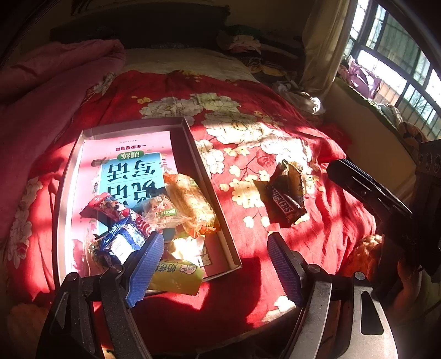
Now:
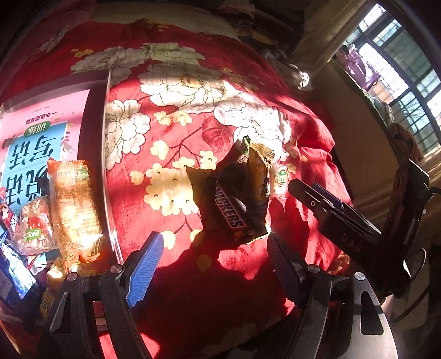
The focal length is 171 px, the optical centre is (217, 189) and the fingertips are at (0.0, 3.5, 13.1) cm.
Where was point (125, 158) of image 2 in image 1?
[214, 176]
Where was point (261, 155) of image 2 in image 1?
[296, 167]
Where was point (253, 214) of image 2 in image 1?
[297, 203]
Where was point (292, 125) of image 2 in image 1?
[311, 148]
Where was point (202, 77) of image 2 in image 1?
[245, 122]
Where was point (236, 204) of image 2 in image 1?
[286, 198]
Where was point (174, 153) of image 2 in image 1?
[244, 172]
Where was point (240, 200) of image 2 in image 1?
[288, 195]
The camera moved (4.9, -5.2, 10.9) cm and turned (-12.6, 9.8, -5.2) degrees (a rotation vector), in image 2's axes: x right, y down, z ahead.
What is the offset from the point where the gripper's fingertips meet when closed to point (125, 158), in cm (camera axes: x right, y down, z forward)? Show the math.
In image 1: (214, 176)
Lens distortion: too large to triangulate
Estimated depth ≈ 15.9 cm
Right of the camera ≈ -9.7 cm
Down from the camera ≈ -3.2 cm
From the fingertips = (right, down, depth) - fingertips = (-9.7, -3.2, 15.9) - (0.0, 3.5, 13.1) = (-9.7, -6.7, 2.8) cm
Between the fingers? no
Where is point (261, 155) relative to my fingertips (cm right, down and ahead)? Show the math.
In image 1: (296, 167)
Lens distortion: small
Without the rotation = (296, 167) rotated by (12.6, -9.8, 5.2) degrees = (269, 136)
Parallax in y = 136 - 155 = -19 px
Pixels from centre = 136 - 189 = -53 px
Depth = (focal length · move down - pixels from centre · move ahead) / parallax = (171 · (-5.2) - (-53) · 10.9) / (-19) = (-889.2 - (-577.7)) / (-19) = -311.5 / (-19) = 16.4 cm
Right of the camera ≈ 4.5 cm
Down from the camera ≈ -3.3 cm
From the fingertips = (right, down, depth) - fingertips = (4.5, -3.3, 16.4) - (0.0, 3.5, 13.1) = (4.5, -6.8, 3.3) cm
Between the fingers? no
